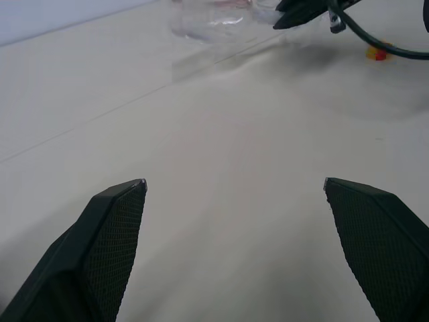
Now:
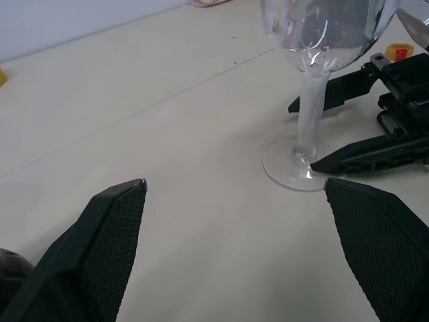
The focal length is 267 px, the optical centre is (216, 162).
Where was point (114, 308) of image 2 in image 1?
on the gripper
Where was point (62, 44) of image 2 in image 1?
[34, 38]
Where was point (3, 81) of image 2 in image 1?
out of view
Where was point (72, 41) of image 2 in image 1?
[44, 35]
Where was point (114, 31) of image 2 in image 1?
[90, 26]
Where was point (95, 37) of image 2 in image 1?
[70, 32]
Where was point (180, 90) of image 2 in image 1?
[157, 86]
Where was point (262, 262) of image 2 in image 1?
[235, 265]
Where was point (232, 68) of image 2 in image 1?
[211, 64]
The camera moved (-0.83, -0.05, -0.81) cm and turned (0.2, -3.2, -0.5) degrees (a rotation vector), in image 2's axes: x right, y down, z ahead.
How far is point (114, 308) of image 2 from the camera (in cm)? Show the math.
Same point in image 1: it moves with the camera, so can't triangulate
Depth ≈ 7.0 cm
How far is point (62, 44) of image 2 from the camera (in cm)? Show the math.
Same point in image 1: (34, 38)
Lens distortion: small
With the camera's turn undone = (34, 38) rotated by (-0.2, 3.2, 0.5) degrees = (56, 42)
Parallax in x = 56 - 62 = -6 px, too small to triangulate
Depth ≈ 55.8 cm
